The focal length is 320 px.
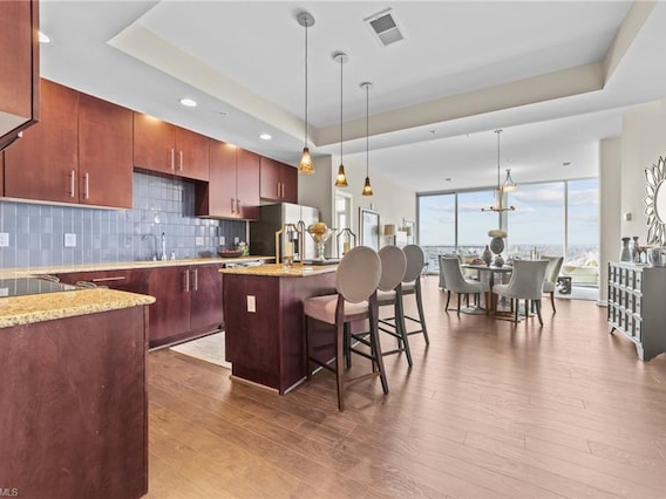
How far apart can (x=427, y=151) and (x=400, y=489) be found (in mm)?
5454

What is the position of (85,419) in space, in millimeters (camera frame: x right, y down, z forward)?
(-870, 601, 1157)

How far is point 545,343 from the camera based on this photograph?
11.1ft

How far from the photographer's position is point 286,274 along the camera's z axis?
7.63 feet

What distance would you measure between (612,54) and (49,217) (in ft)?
17.4

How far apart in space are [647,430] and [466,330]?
7.04ft

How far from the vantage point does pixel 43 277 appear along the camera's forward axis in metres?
2.57

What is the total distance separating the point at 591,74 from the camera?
9.79 feet

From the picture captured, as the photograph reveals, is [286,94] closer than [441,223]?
Yes

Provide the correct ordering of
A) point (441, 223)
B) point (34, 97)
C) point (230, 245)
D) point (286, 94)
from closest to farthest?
1. point (34, 97)
2. point (286, 94)
3. point (230, 245)
4. point (441, 223)

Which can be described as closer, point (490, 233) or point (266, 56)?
point (266, 56)

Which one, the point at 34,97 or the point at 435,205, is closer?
the point at 34,97

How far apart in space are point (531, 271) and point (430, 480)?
139 inches

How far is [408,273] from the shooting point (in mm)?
3541

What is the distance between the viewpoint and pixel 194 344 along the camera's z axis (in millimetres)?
3574

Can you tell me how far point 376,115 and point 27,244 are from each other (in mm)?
3986

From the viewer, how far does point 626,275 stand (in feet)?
10.6

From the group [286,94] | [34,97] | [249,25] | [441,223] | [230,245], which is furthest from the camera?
[441,223]

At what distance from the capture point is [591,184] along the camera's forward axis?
294 inches

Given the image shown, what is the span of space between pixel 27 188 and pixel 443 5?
144 inches

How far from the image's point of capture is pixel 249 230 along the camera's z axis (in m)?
5.17

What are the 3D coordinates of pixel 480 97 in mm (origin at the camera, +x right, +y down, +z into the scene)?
(1661, -1707, 3533)

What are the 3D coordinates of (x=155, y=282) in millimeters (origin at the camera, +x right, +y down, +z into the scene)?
(-1838, 347, 3387)
